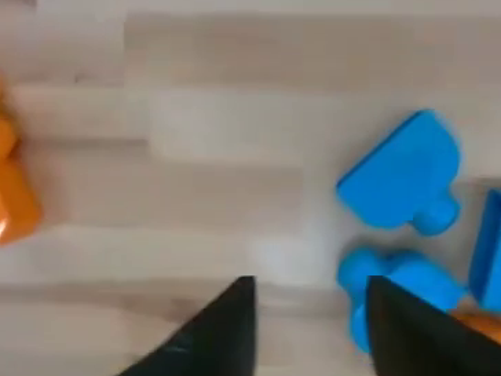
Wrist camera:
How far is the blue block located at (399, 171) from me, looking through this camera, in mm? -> 235 mm
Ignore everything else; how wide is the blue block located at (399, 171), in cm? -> 6.0 cm
